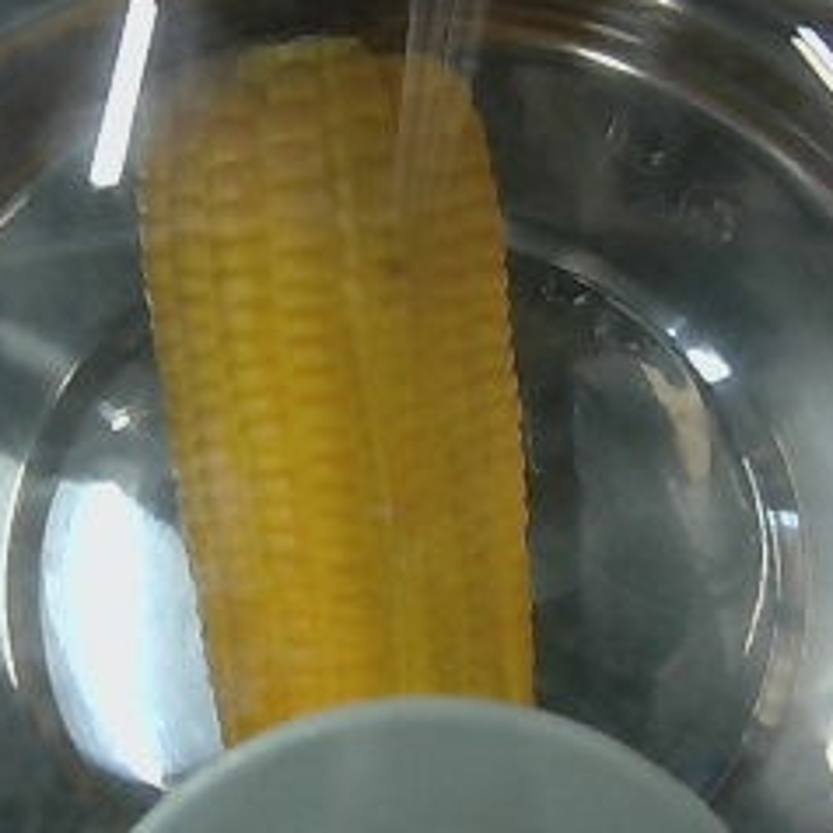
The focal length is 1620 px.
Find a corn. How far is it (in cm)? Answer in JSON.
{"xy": [320, 222], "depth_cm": 21.1}
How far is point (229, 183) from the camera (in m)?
0.212
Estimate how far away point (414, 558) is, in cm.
22.0
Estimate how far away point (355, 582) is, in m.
0.219
